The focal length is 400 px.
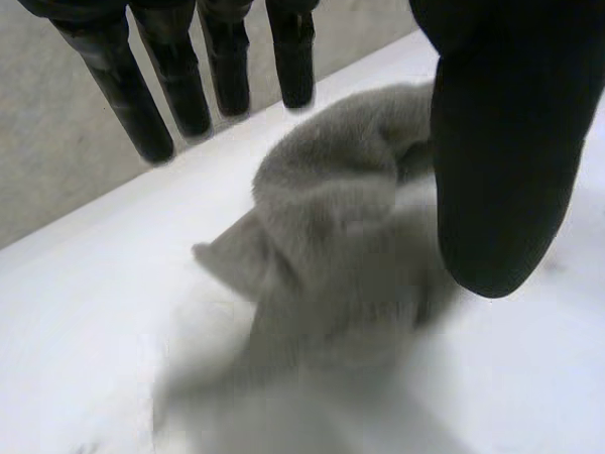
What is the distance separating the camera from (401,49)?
0.841 m

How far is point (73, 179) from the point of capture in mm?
679

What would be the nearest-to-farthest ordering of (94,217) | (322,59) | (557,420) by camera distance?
(557,420) < (94,217) < (322,59)

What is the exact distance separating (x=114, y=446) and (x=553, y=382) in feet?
0.947

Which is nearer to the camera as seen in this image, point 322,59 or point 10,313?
point 10,313

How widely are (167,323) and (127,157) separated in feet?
1.508

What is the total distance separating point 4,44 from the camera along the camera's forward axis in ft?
1.913

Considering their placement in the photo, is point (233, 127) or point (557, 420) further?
point (233, 127)

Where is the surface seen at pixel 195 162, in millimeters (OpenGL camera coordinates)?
(-182, 109, -667)

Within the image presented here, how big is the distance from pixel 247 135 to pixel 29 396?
493mm

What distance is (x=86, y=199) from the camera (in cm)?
69.6

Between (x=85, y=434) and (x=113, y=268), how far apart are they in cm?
20.3

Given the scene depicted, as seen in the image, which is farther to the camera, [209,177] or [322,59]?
[322,59]

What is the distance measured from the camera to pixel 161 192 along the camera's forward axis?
605 mm

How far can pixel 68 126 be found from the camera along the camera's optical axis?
653mm

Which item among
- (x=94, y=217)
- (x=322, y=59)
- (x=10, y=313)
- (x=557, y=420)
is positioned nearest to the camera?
(x=557, y=420)

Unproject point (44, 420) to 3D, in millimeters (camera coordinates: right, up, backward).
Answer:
(-202, -152, -307)

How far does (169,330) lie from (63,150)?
1.566ft

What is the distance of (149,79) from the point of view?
692mm

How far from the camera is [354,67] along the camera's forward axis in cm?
85.5

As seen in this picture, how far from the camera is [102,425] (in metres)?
0.292

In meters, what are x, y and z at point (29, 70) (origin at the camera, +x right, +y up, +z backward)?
(-0.425, 0.245, -0.607)

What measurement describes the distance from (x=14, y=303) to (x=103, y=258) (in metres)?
0.113
